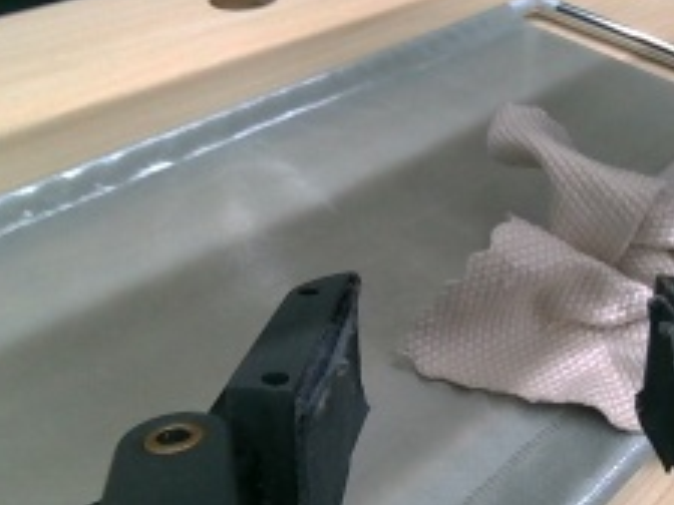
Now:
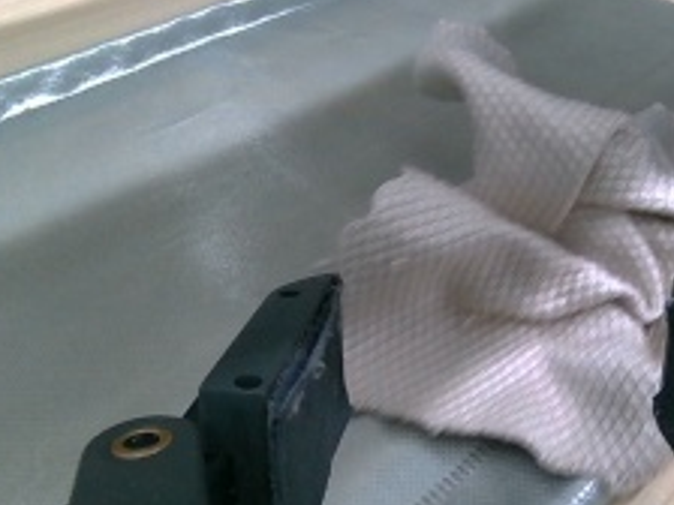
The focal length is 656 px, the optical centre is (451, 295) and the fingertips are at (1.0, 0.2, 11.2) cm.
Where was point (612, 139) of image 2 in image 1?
[656, 198]
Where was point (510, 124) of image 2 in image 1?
[579, 186]
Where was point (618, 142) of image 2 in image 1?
[660, 200]
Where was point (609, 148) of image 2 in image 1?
[654, 205]
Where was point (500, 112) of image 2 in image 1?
[571, 177]
